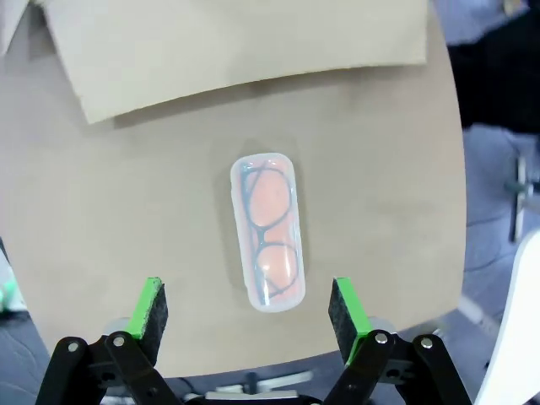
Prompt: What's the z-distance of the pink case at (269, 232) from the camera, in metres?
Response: Roughly 0.309 metres.

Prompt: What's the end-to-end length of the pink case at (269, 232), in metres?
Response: Approximately 0.167 metres.

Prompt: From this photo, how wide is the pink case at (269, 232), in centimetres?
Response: I'd say 6.2 centimetres.

